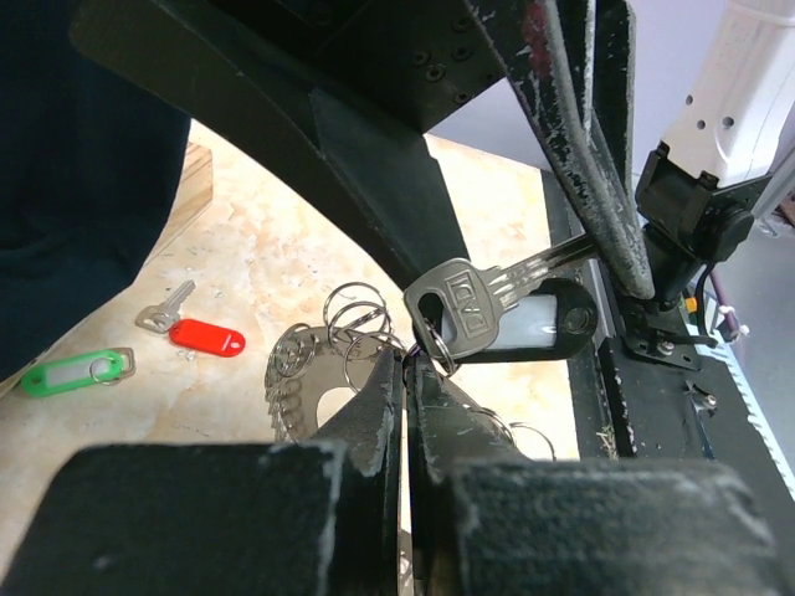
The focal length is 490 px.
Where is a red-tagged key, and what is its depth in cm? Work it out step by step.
Pixel: (191, 334)
Endpoints: (171, 328), (243, 347)
Apparent size = √((243 - 171)² + (347 - 328)²) = 74 px
True size ≈ 4.8 cm
Depth = focal length · true size / apparent size = 490 · 4.8 / 74 = 31.8 cm
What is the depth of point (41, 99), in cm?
19.8
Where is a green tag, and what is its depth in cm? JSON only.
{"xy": [45, 379], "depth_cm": 26.9}
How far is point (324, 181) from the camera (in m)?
0.113
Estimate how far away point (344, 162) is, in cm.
11.4
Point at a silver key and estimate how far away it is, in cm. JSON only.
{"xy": [158, 317], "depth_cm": 31.5}
